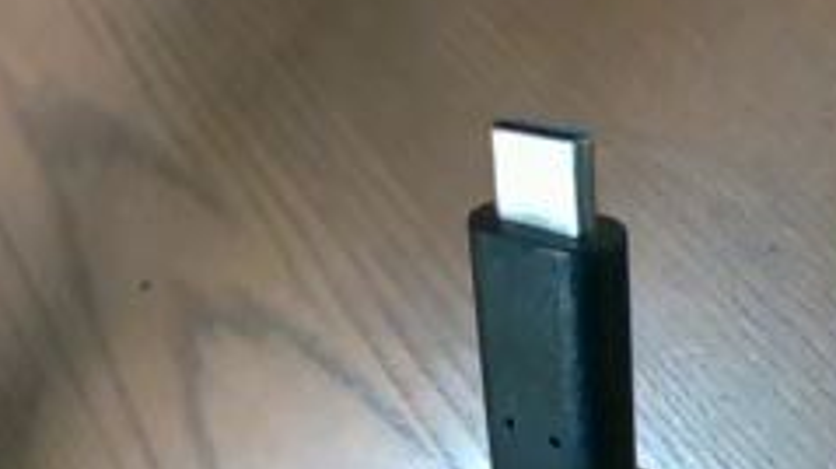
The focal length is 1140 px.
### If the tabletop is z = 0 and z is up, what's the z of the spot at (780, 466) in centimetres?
0.0

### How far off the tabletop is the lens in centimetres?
29.4

